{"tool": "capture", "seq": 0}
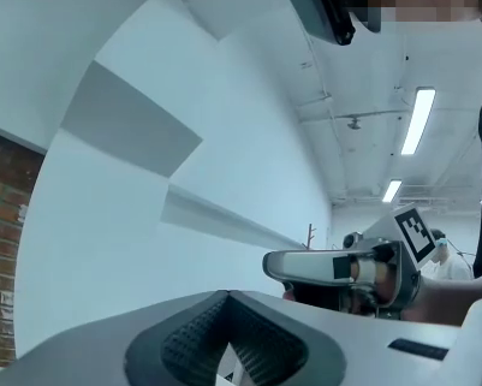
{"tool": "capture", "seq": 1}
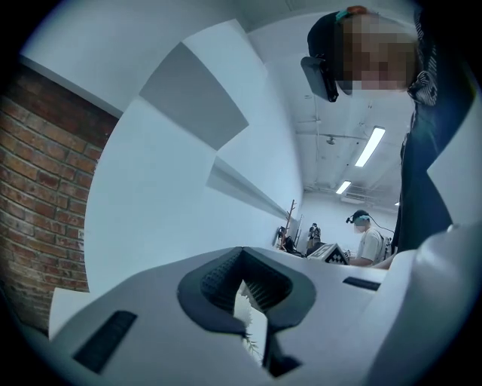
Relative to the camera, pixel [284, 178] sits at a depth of 166.5 centimeters.
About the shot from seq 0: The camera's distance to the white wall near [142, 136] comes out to 50.2 centimeters.
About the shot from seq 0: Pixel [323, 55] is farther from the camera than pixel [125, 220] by 107.5 centimeters.
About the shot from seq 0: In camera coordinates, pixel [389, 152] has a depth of 278.6 centimeters.
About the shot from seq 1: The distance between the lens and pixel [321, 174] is 326.6 centimeters.
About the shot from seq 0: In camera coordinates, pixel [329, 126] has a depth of 250.8 centimeters.
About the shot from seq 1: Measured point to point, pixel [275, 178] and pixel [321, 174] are 292.9 centimeters apart.
